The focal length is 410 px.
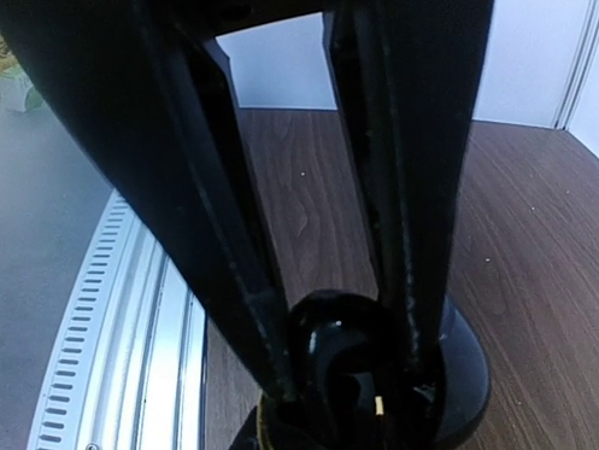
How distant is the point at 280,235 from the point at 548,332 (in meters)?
0.289

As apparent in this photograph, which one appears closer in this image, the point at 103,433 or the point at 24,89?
the point at 103,433

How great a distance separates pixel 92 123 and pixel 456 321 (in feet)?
0.222

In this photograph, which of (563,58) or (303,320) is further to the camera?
(563,58)

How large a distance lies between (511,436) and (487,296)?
0.148 metres

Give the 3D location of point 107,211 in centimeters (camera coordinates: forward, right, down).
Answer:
(42.3, -21.4, -1.3)

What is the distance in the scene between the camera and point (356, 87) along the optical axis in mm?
76

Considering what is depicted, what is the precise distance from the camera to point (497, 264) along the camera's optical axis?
40.6cm

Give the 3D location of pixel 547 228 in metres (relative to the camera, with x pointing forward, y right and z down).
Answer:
(0.463, 0.321, 0.007)

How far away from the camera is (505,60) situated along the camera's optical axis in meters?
0.686

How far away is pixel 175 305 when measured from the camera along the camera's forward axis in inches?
13.24

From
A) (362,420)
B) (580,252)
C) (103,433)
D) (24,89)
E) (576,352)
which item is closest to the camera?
(362,420)

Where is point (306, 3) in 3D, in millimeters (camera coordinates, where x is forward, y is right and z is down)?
(85, 1, -51)

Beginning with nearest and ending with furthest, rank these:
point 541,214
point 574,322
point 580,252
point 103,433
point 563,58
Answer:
1. point 103,433
2. point 574,322
3. point 580,252
4. point 541,214
5. point 563,58

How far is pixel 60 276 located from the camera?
1.129 feet

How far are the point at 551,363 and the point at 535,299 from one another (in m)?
0.079

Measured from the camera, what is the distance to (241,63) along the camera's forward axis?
2.073 feet

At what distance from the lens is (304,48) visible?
0.629m

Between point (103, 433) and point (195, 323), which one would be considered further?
point (195, 323)

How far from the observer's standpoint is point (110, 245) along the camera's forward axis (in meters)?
0.382

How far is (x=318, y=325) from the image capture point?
0.065 meters

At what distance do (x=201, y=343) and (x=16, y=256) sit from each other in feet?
0.753
